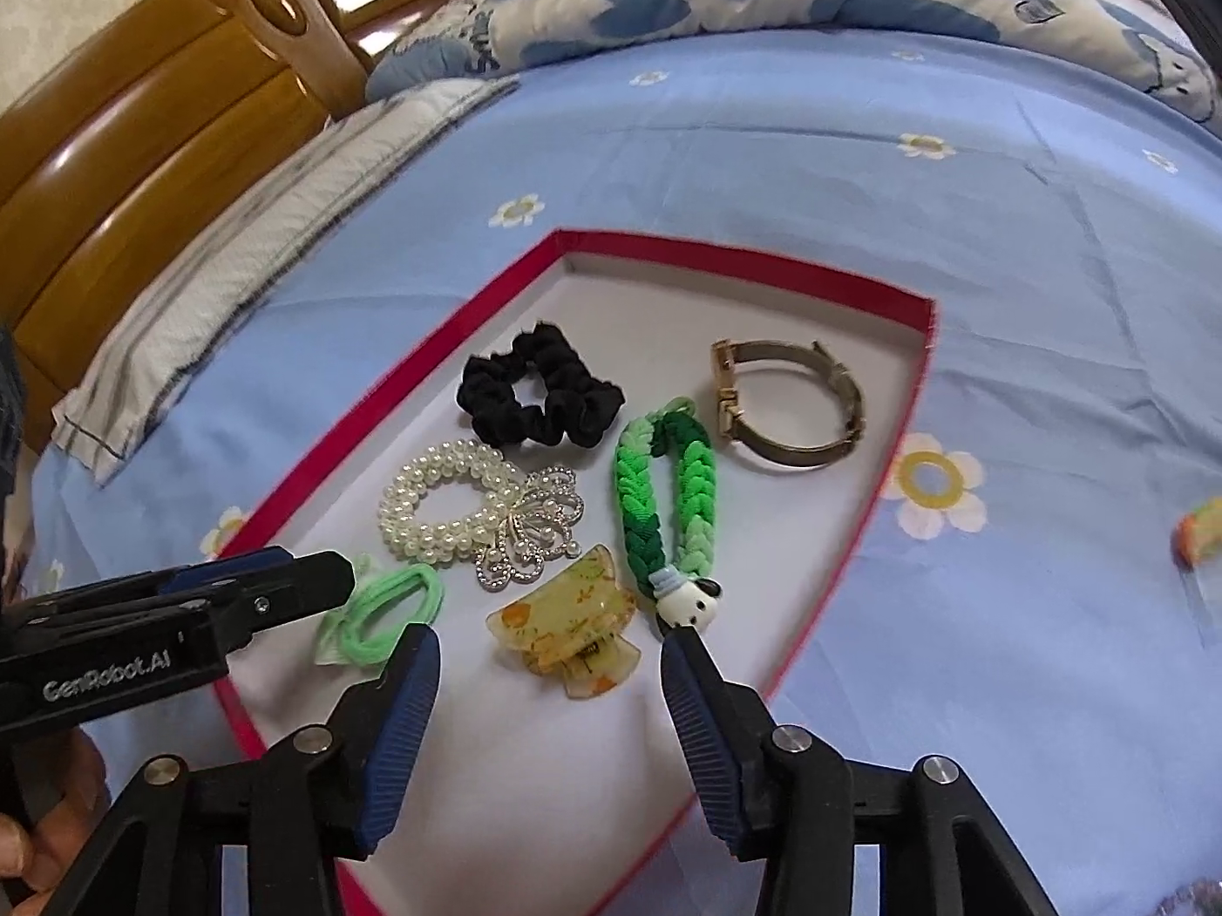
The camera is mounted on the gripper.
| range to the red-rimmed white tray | 5.5 inches |
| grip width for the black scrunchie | 2.1 inches |
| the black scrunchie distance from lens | 7.9 inches |
